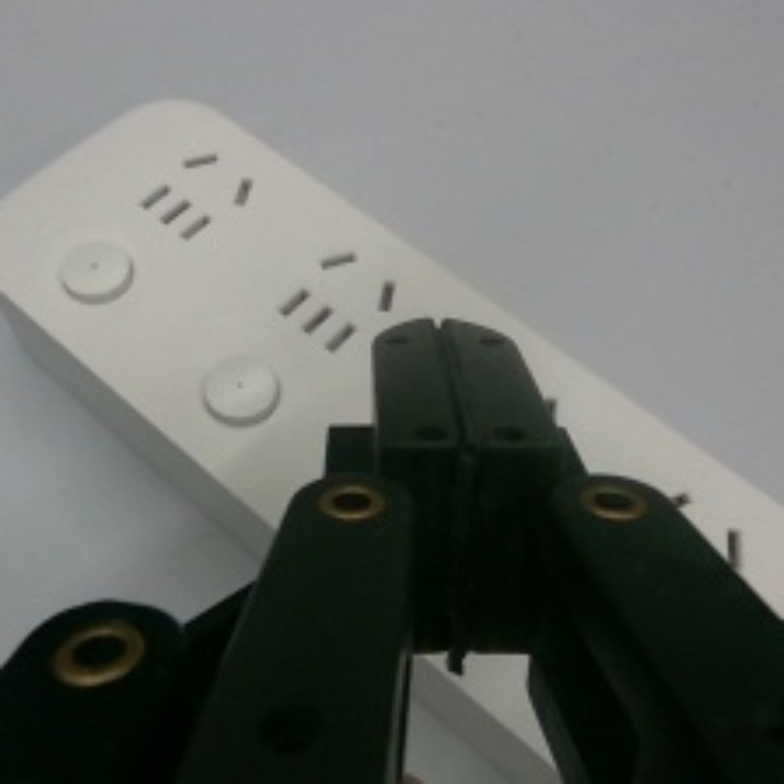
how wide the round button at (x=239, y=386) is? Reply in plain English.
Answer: In reality, the round button at (x=239, y=386) is 1.4 cm wide.
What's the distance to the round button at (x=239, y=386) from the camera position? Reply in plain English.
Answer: The camera sees the round button at (x=239, y=386) at a depth of 14.7 cm.
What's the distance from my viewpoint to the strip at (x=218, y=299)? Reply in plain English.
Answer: The camera is separated from the strip at (x=218, y=299) by 15.7 cm.
